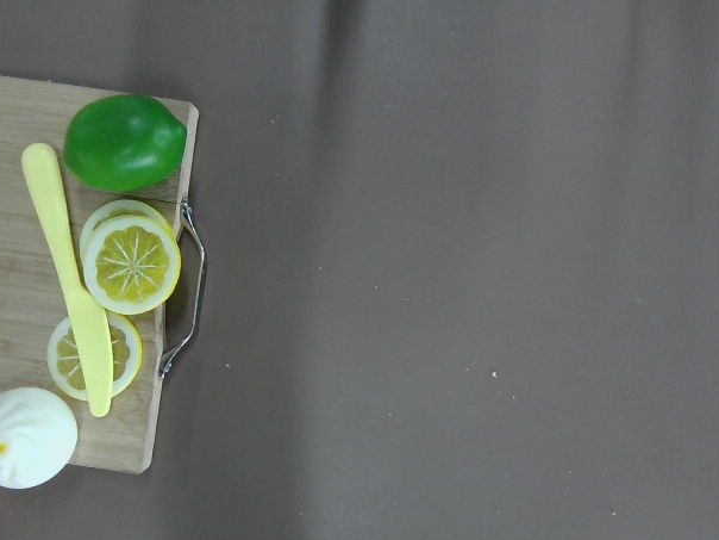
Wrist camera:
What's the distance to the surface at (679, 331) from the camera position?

About 36.5 cm

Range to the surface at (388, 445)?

About 36.5 cm

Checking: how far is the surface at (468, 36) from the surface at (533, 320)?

About 19.3 cm

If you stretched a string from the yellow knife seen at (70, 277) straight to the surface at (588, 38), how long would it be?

About 36.6 cm

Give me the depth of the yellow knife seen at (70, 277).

About 33.9 cm

